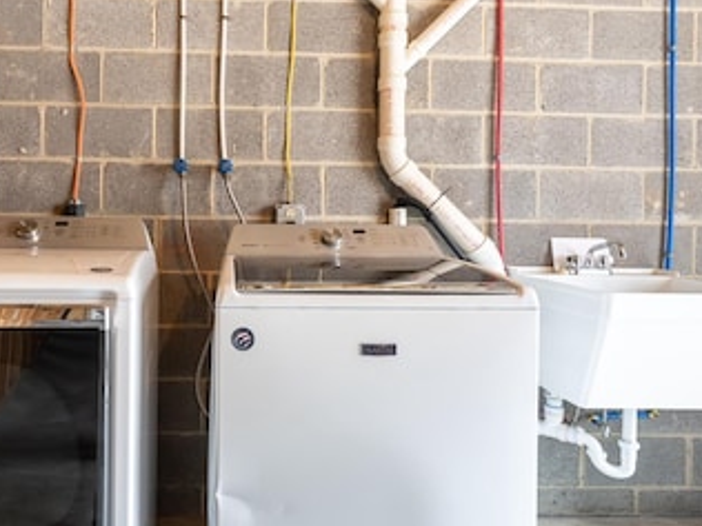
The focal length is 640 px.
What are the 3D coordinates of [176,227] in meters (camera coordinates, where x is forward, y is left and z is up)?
(1.99, 0.56, 0.11)

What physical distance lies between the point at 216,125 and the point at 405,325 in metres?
1.04

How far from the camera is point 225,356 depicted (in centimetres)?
123

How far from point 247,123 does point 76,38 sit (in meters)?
0.61

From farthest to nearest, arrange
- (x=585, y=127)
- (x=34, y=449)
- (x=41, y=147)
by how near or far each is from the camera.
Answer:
(x=585, y=127) > (x=41, y=147) > (x=34, y=449)

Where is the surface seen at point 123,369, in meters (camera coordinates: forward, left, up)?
(1.15, 0.43, -0.20)

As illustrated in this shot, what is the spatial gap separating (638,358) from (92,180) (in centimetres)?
160

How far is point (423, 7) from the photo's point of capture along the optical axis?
211 centimetres

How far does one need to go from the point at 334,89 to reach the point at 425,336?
3.45ft

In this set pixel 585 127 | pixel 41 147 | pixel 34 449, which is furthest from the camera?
pixel 585 127

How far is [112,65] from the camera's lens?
6.28ft

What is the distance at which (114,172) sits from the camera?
1935 mm

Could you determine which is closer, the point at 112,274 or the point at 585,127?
the point at 112,274

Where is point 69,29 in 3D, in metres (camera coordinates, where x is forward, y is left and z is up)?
(1.87, 0.89, 0.74)

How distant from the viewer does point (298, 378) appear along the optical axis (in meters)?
1.25

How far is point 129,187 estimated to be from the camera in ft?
6.39

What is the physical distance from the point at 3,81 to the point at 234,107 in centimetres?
74

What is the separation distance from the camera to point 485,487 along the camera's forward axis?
134 cm

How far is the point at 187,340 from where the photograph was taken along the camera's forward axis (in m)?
2.02

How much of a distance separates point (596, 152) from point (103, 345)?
175 centimetres

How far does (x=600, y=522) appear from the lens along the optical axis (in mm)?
2304

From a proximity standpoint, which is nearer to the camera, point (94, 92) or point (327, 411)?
point (327, 411)

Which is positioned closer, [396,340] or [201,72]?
[396,340]
